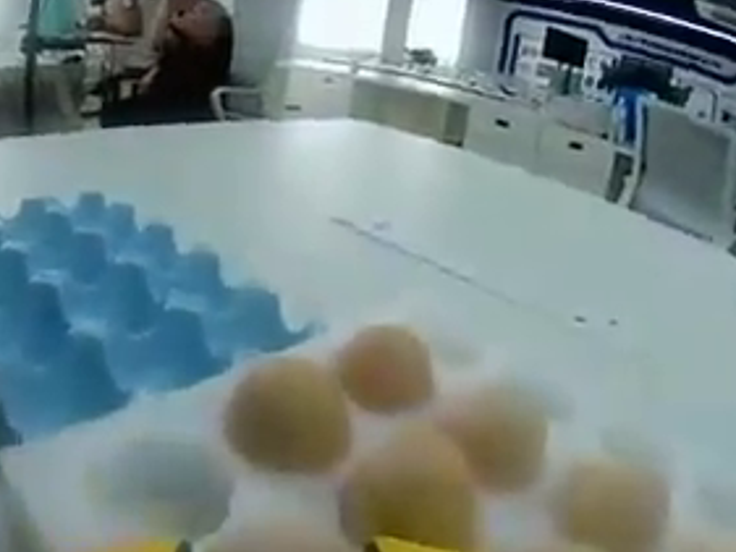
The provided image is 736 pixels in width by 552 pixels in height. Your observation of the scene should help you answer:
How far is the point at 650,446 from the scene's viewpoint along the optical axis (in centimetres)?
21.7

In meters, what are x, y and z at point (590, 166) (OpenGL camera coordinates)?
(1.071, 0.516, -2.442)

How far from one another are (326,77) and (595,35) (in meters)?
4.77

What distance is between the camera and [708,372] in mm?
367

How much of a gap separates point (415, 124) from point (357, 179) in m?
3.25

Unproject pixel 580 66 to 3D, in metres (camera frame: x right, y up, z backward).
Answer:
(2.453, 2.320, -5.576)

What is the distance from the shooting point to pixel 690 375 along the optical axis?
0.36 m

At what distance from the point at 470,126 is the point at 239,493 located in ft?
9.35

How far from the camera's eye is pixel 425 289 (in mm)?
400

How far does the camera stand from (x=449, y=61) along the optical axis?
6605 millimetres

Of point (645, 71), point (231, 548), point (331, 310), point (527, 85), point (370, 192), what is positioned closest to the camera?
point (231, 548)

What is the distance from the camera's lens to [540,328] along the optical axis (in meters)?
0.38

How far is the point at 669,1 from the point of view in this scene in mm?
5399

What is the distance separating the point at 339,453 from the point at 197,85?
2.20m

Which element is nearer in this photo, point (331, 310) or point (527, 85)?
point (331, 310)

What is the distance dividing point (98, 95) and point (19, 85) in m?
0.87

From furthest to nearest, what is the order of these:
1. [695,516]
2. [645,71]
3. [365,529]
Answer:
1. [645,71]
2. [695,516]
3. [365,529]

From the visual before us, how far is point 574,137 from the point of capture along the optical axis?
2.47m

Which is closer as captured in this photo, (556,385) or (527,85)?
(556,385)

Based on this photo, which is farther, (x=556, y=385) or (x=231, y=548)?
(x=556, y=385)

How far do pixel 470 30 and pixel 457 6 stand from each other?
0.36m

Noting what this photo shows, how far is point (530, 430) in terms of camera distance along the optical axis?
0.18 metres

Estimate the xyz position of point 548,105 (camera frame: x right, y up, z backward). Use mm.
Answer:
(954, 867, -2652)
